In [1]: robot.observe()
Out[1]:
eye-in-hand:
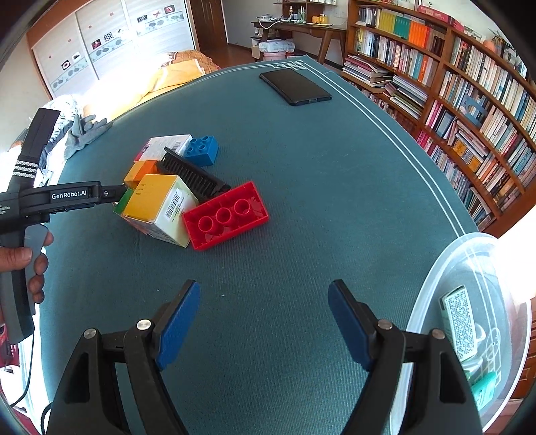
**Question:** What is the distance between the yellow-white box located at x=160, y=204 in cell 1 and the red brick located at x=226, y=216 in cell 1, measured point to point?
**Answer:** 53 mm

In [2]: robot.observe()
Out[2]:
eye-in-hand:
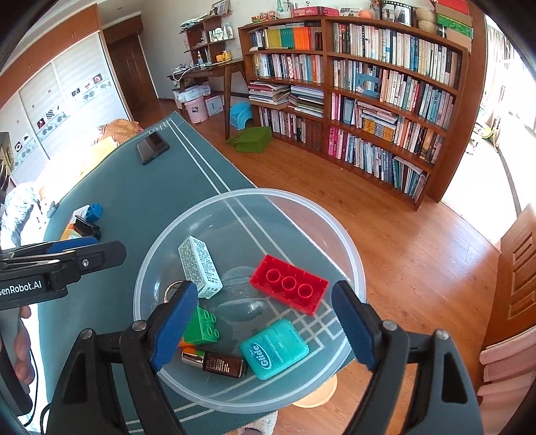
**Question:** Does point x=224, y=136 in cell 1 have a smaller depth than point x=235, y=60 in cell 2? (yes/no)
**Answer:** yes

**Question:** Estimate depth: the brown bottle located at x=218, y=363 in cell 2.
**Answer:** 143 mm

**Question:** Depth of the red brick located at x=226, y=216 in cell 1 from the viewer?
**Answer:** 162 mm

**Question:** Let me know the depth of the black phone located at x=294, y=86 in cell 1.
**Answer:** 296 mm

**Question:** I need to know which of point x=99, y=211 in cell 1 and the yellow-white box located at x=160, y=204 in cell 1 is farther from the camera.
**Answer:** point x=99, y=211 in cell 1

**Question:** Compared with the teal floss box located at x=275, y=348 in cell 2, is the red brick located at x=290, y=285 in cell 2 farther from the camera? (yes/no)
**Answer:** yes

